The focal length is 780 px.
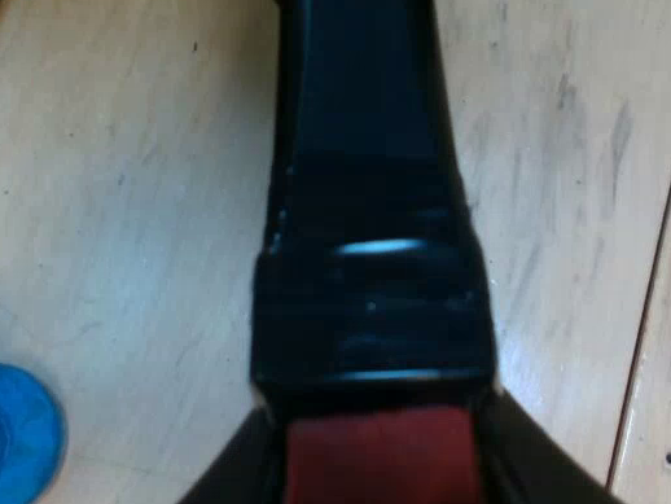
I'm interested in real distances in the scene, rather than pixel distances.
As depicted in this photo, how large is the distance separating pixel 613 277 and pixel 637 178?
0.037 metres

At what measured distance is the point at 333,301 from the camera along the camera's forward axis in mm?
85

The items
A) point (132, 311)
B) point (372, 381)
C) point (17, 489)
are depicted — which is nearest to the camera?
point (372, 381)

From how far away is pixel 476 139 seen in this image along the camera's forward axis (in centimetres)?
27.7

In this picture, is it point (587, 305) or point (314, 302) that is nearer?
point (314, 302)

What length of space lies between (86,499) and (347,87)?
0.657 feet

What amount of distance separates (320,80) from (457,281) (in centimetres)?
3.2

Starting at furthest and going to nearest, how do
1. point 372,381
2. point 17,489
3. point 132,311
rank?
point 132,311 > point 17,489 > point 372,381

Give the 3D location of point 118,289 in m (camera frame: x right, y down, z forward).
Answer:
(-0.073, 0.013, 0.269)

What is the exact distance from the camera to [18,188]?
0.279m

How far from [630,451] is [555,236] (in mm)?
74

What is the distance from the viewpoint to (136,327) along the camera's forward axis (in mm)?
265

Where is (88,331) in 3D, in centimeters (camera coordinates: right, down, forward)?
(-8.2, 2.6, 26.6)

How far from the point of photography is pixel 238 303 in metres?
0.266

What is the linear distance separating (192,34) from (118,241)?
0.081 m

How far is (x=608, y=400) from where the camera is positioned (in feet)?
0.833

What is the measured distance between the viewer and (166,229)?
27.3cm

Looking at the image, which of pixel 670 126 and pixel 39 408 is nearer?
pixel 39 408

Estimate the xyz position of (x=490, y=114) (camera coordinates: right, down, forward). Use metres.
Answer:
(0.055, -0.049, 0.279)

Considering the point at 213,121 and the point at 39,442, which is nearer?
the point at 39,442

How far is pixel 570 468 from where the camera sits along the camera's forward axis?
3.42 inches

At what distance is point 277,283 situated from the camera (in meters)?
0.086

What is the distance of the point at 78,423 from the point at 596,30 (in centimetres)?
22.6
